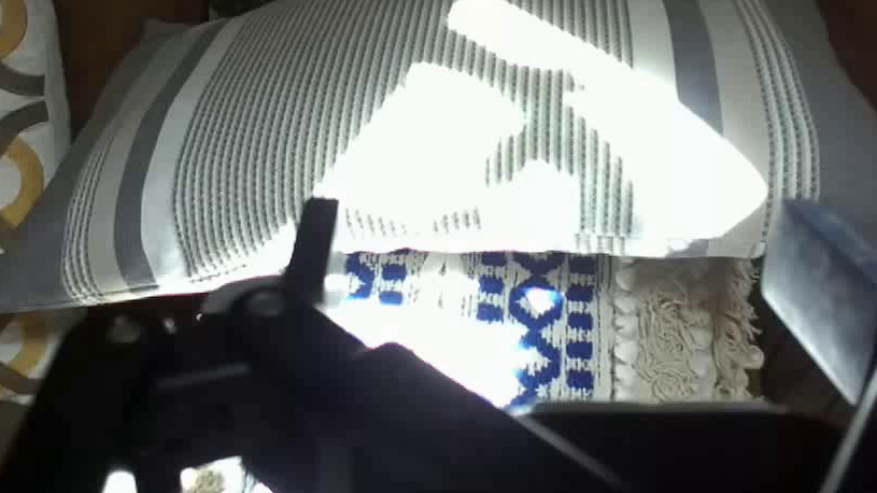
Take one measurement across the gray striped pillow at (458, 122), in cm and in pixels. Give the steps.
Real span: about 56.4 cm
Opposite edges: (77, 141), (866, 103)
Span in the image = sqrt((866 - 77)^2 + (141 - 103)^2) = 790 px
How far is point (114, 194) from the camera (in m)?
0.566
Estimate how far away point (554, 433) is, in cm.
8.3
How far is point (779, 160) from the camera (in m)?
0.440
